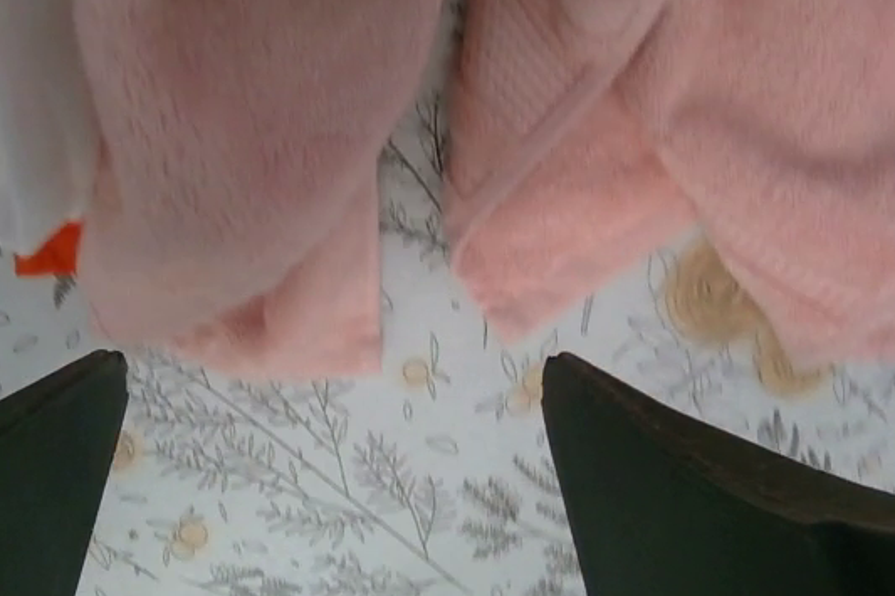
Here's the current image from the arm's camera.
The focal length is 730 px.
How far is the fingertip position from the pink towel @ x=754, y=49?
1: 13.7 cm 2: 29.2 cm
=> 1
